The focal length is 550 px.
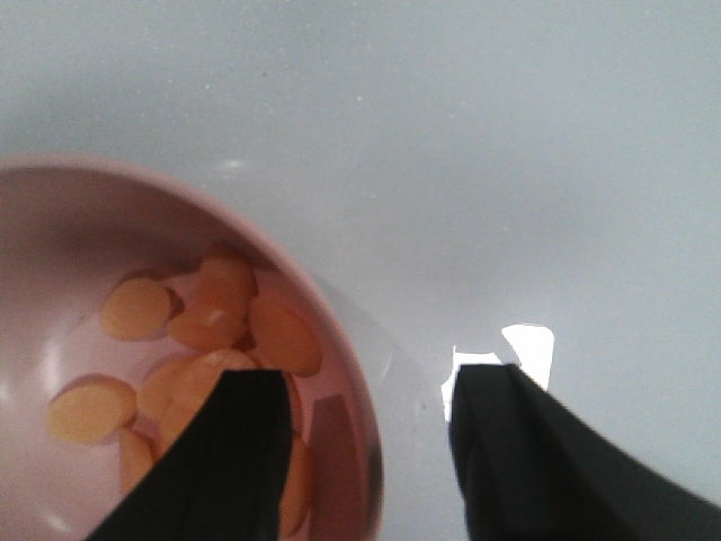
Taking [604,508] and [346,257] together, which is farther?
[346,257]

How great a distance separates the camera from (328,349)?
0.161 m

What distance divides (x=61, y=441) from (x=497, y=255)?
147 mm

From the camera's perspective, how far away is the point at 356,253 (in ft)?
0.569

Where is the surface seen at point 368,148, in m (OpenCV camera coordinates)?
(0.004, -0.034, 0.170)

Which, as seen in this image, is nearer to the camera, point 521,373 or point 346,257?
point 521,373

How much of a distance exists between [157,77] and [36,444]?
0.394 ft

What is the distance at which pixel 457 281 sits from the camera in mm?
173

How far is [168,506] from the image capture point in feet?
0.256

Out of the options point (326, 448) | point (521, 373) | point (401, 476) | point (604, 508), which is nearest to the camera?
point (604, 508)

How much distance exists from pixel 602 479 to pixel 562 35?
13.4 cm

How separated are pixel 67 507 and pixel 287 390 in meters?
0.108

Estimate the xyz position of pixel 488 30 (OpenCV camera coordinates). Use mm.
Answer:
(39, -67, 165)

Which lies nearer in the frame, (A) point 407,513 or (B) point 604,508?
(B) point 604,508

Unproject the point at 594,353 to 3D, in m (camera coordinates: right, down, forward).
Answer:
(0.073, 0.030, 0.173)

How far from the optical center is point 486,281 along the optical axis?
173 millimetres

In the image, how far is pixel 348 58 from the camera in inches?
6.63

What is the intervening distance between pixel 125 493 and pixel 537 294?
0.134m

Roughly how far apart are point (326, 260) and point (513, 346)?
0.211 feet

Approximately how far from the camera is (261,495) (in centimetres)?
8.2

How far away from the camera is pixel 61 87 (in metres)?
0.176

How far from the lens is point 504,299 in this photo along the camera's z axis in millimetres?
173

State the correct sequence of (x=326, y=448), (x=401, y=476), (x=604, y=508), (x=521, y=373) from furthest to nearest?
(x=401, y=476) → (x=326, y=448) → (x=521, y=373) → (x=604, y=508)
